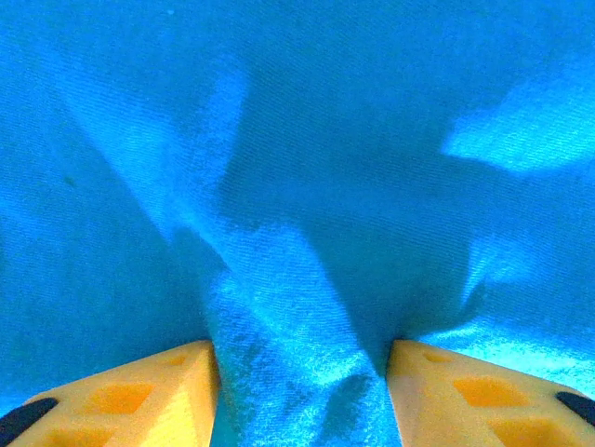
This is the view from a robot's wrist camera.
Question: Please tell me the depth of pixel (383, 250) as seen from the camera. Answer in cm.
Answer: 7.9 centimetres

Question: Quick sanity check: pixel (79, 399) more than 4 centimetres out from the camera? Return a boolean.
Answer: true

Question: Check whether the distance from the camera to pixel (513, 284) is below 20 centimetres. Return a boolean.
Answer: true

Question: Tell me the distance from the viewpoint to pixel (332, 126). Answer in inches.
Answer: 3.0 inches

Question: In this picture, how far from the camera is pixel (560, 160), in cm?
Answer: 7.7 centimetres

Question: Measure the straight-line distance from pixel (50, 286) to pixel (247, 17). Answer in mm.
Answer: 74 millimetres

